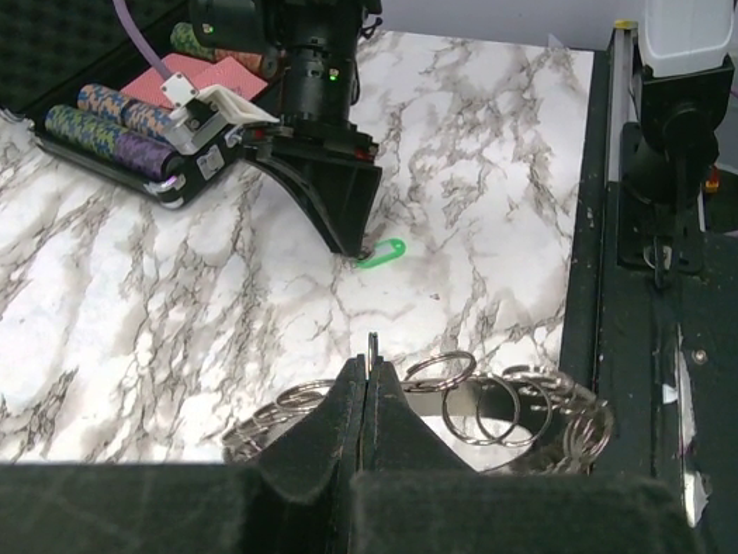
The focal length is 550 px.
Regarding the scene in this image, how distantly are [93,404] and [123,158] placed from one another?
0.825 ft

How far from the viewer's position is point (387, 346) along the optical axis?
44.3cm

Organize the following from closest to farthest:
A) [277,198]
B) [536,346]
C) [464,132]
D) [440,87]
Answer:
[536,346]
[277,198]
[464,132]
[440,87]

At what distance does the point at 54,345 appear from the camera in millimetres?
470

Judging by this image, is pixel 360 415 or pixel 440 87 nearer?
pixel 360 415

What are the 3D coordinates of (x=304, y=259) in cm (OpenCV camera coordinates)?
(-5.8, -1.5, 50.8)

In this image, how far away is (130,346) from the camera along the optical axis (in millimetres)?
463

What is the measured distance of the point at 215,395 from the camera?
428 millimetres

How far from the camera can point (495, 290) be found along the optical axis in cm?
46.9

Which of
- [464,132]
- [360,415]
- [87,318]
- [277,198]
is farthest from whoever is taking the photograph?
[464,132]

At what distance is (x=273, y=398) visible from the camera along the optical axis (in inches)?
16.62

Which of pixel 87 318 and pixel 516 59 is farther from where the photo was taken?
pixel 516 59

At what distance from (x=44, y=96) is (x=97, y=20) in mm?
116

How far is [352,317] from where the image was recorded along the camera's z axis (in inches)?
18.27

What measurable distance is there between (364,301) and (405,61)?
37.1 cm

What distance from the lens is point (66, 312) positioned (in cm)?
49.0

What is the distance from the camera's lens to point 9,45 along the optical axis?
0.604m

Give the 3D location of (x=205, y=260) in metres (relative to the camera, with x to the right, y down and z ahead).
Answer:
(-0.150, -0.014, 0.515)

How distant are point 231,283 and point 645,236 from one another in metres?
0.374

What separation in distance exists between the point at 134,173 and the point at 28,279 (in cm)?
13.7

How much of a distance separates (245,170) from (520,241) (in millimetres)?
293

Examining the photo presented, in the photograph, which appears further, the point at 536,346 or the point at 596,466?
the point at 536,346

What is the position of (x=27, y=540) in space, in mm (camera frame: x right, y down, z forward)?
(-20, 15, 32)
